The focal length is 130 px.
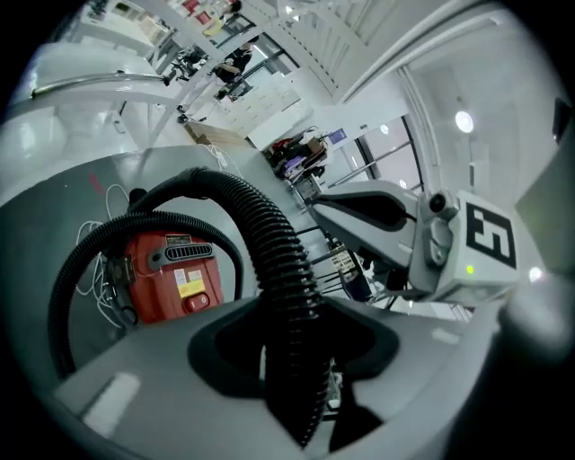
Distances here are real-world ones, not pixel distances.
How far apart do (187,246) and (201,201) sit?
83.7 cm

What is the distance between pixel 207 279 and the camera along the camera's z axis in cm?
27.9

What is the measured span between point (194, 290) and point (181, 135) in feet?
6.956

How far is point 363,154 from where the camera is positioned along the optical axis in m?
3.710

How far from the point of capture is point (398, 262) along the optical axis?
0.308 feet

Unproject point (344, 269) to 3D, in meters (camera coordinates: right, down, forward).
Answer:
(1.683, 1.262, 4.095)

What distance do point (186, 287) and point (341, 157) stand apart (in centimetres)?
464.8

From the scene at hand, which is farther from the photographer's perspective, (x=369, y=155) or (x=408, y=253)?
(x=369, y=155)

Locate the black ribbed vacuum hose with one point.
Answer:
(269,242)

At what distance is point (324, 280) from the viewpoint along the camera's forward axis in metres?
2.504

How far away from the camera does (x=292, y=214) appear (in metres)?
2.775

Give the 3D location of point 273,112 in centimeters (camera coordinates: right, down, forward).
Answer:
(-45.0, -289.3, 268.4)

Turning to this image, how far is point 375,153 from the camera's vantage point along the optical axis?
3.642 m

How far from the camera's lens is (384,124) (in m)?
3.121

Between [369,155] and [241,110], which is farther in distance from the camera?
[369,155]

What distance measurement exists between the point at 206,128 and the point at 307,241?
277.9cm

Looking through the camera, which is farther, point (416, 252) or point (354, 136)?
point (354, 136)

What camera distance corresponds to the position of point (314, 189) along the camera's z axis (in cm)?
406.4

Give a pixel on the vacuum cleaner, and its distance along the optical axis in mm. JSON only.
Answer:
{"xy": [171, 275], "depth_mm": 206}
